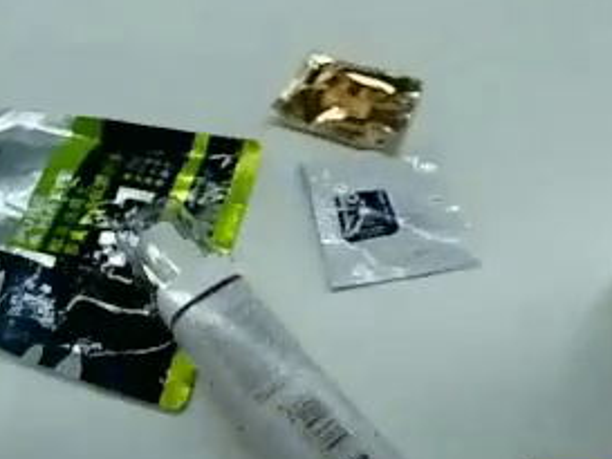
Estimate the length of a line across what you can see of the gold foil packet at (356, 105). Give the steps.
Actual size ≈ 6.4 cm
Edges: (288, 87), (411, 120)
Apparent size = sqrt((411 - 288)^2 + (120 - 87)^2) = 127 px
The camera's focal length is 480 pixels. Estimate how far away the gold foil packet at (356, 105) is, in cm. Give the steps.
Depth = focal length * actual size / apparent size = 480 * 6.4 / 127 = 24.2 cm
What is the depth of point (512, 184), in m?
0.22
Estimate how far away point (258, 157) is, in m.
0.20
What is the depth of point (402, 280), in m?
0.18
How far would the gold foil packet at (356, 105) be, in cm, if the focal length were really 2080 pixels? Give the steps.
Depth = focal length * actual size / apparent size = 2080 * 6.4 / 127 = 104.8 cm
